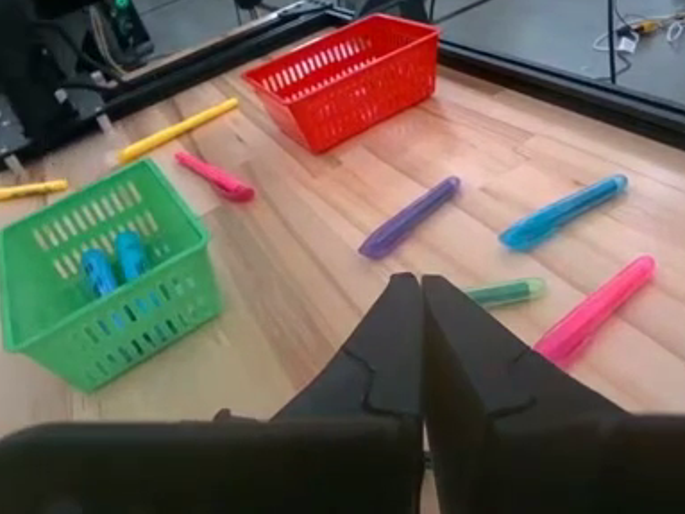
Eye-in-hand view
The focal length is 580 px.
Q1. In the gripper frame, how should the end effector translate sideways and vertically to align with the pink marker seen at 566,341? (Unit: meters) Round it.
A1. 0.08 meters right; 0.09 meters down

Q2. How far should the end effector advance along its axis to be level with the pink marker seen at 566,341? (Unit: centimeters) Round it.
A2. approx. 13 centimeters

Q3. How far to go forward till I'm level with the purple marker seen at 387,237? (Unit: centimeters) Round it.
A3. approx. 23 centimeters

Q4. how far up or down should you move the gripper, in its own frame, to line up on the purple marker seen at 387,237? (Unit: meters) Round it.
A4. 0.09 meters down

